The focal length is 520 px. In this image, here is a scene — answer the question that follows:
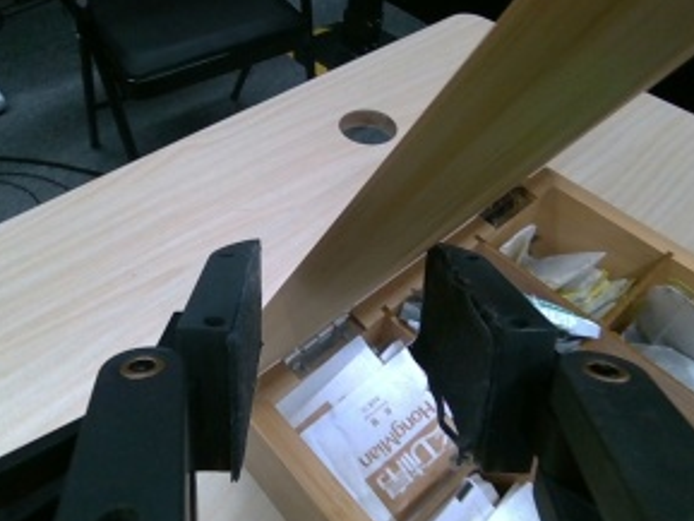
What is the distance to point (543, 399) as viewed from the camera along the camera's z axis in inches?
3.11

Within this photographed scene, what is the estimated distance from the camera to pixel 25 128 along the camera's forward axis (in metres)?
1.368

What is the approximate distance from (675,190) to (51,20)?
2001 millimetres

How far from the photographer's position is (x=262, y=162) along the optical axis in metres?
0.411

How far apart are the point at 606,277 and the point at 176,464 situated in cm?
30.1

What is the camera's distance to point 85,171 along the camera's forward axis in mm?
1283

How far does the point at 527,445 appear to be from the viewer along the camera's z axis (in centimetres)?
8.2

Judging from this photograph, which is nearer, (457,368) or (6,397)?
(457,368)

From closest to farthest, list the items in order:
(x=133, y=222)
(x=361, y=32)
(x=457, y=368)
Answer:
1. (x=457, y=368)
2. (x=133, y=222)
3. (x=361, y=32)

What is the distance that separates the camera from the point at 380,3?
154.9 cm

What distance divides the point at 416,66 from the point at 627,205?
9.21 inches

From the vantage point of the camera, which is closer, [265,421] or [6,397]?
[265,421]

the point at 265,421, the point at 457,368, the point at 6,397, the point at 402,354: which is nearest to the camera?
the point at 457,368

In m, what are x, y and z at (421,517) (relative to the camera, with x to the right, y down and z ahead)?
(0.027, 0.096, 0.198)

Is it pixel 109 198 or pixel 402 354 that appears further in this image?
pixel 109 198

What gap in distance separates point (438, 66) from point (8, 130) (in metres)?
1.327

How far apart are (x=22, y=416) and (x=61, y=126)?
136.5cm

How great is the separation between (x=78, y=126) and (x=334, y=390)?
145.4cm

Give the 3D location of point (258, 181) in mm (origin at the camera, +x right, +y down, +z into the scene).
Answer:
(-69, -61, 396)

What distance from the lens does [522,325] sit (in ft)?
0.258

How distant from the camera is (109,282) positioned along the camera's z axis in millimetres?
323

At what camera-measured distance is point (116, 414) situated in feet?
0.193

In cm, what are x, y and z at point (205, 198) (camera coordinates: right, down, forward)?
(-10.5, -4.6, 37.9)
